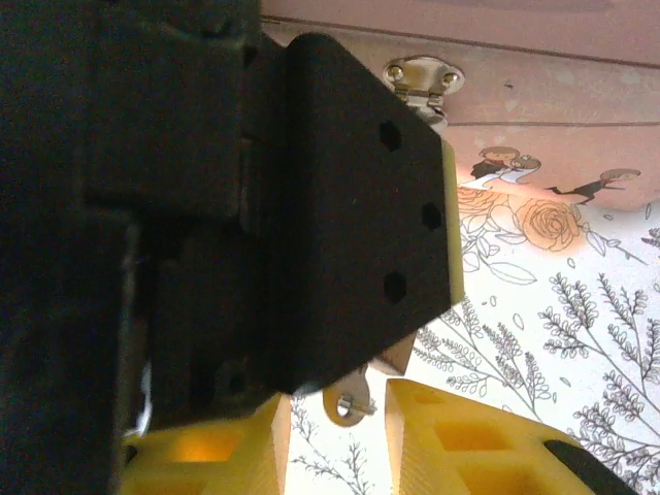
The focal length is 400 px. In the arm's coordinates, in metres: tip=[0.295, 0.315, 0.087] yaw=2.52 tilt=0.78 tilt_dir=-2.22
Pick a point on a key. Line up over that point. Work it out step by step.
Key: pixel (349, 400)
Spot straight below the gripper: (336, 399)
Offset right in the image ~ 0.003 m
Offset up in the image ~ 0.000 m
Image right, in the arm's axes = (cos(yaw), sin(yaw)) = (cos(2.52), sin(2.52)) = (-0.813, 0.582)
Image up, in the arm's axes = (-sin(yaw), cos(yaw)) = (-0.582, -0.813)
Move = offset right * image right + offset up * image up = 0.003 * (-0.813, 0.582) + 0.000 * (-0.582, -0.813) = (-0.002, 0.002) m
Goal = tip + move = (0.295, 0.315) + (-0.002, 0.002) = (0.293, 0.317) m
Distance to move = sqrt((-0.002)**2 + 0.002**2) = 0.003 m
Already lined up (within 0.02 m)? 0.003 < 0.02, so yes
